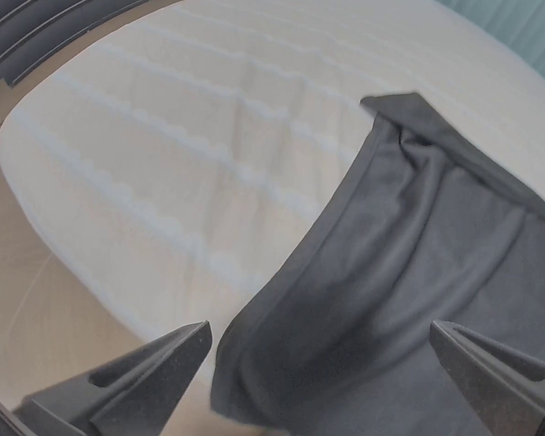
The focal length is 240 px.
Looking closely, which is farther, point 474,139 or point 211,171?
point 474,139

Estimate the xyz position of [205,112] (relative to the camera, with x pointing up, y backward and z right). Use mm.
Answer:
(108, -239, -73)

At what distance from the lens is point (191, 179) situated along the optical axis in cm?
20.6

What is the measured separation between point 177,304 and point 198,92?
0.220 metres

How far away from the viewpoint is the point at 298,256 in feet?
0.603

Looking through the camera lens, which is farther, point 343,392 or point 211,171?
point 211,171

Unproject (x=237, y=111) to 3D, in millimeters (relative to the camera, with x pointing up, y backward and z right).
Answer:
(111, -241, -40)

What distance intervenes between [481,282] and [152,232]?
0.299 meters

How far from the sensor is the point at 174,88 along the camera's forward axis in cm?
25.3

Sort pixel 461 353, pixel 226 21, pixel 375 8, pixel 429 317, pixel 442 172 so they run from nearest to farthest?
pixel 461 353, pixel 429 317, pixel 442 172, pixel 226 21, pixel 375 8

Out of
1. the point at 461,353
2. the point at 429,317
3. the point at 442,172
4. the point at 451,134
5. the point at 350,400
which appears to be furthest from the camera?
the point at 451,134

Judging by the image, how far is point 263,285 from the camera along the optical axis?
0.573 feet

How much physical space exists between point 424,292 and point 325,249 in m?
0.095

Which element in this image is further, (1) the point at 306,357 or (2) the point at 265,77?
(2) the point at 265,77

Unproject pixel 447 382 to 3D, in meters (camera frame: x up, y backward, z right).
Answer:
(-0.138, -0.137, 0.135)

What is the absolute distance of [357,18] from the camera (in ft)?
1.265

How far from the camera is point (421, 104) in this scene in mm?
248

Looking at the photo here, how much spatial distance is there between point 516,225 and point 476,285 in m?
0.130

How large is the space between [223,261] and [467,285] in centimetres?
21.4

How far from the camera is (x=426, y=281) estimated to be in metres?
0.174

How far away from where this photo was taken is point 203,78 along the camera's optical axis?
10.35 inches

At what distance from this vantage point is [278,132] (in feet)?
0.762

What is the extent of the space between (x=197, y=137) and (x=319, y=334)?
203 mm
